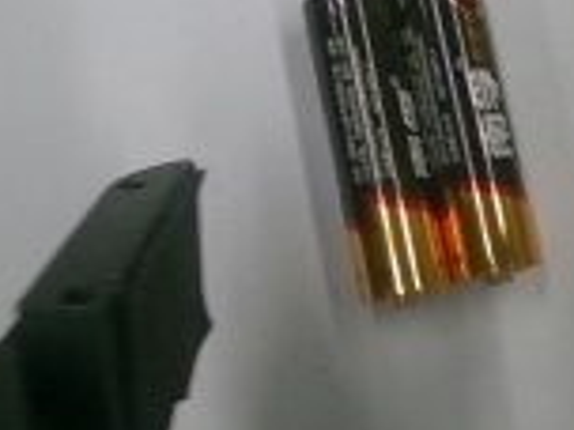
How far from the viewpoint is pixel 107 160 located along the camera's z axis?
137 mm

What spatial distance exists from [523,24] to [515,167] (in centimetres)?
2.9

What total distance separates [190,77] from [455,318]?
5.9 cm

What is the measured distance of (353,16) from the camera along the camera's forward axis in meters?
0.12

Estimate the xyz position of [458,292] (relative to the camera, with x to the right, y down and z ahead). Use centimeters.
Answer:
(2.8, 1.2, 13.1)

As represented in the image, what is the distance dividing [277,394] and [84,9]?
0.235 feet

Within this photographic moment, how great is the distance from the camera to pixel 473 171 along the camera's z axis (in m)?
0.12

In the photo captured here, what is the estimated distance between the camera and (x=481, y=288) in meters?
0.13

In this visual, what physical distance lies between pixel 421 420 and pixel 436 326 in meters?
0.01

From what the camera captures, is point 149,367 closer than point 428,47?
Yes

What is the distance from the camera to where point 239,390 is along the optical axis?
0.430 ft

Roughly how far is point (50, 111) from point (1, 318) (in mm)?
35

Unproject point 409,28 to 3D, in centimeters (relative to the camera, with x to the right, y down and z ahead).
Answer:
(1.9, -2.9, 12.5)

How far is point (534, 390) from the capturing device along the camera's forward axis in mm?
128

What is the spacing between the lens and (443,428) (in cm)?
12.8

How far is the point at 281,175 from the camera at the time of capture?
13.4cm

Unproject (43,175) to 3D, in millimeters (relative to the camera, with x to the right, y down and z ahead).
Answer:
(-39, -7, 137)

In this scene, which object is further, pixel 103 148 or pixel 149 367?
pixel 103 148

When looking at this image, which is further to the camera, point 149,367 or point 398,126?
point 398,126

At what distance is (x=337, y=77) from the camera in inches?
4.87
